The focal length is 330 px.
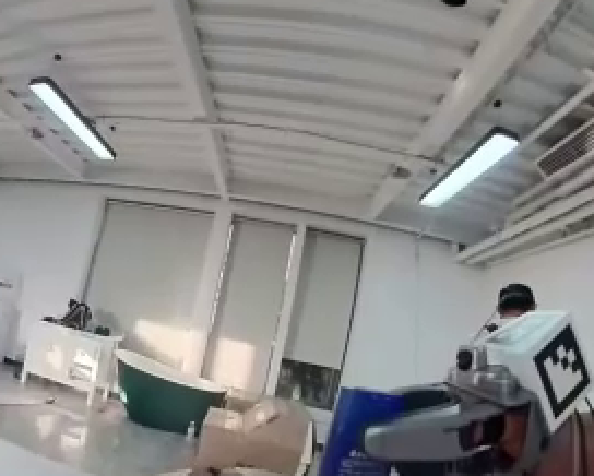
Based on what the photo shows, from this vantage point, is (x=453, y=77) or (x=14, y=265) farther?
(x=14, y=265)

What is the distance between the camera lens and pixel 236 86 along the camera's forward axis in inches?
97.02

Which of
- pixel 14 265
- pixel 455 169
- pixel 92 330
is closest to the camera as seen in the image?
pixel 455 169

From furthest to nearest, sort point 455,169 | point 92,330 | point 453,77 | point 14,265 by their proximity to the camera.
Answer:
point 14,265
point 92,330
point 455,169
point 453,77

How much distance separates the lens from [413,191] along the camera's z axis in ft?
12.09

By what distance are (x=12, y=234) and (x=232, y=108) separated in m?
3.74

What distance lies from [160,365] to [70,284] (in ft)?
5.56

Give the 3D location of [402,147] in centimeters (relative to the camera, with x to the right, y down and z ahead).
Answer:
(92.4, -79.2, 295.3)

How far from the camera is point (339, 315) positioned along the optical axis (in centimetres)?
407.3

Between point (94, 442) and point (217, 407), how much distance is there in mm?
1277

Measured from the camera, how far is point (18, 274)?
11.376ft

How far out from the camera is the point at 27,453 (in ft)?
2.50

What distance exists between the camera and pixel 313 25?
188.5cm

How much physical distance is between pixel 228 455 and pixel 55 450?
133.4cm

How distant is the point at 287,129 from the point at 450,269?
9.199ft

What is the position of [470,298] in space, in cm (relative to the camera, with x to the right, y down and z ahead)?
(224.3, 68.7, 414.2)

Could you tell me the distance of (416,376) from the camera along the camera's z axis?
3801 mm

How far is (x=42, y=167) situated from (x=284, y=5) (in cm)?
402.6

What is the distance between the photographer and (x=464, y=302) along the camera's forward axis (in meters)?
4.12

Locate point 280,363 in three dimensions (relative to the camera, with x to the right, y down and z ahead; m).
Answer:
(-0.157, 1.496, 3.783)

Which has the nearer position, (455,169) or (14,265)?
(455,169)

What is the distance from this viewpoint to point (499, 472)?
199 millimetres

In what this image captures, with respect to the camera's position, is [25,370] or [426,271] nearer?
[25,370]
